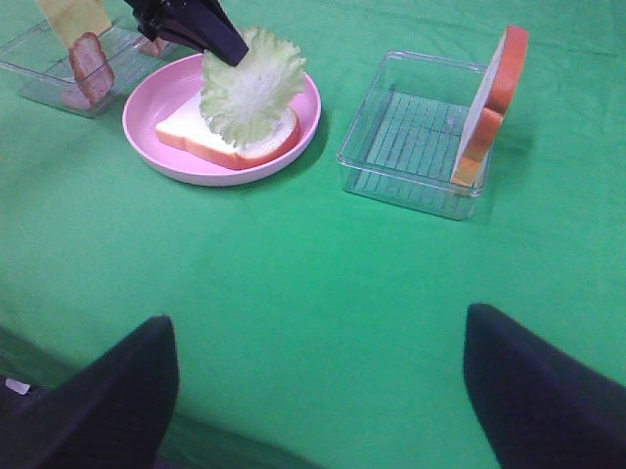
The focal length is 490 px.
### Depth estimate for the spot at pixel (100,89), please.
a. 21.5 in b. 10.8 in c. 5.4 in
a

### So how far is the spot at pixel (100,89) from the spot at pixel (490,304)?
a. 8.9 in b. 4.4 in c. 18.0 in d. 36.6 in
c

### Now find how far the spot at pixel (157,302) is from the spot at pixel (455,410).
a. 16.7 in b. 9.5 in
b

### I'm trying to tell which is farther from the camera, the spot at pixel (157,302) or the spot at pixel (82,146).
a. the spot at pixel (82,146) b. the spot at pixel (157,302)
a

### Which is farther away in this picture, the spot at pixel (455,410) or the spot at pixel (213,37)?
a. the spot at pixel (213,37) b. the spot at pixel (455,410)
a

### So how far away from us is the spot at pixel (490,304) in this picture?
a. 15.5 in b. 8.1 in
a

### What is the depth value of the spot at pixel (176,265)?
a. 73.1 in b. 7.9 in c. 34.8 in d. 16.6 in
d

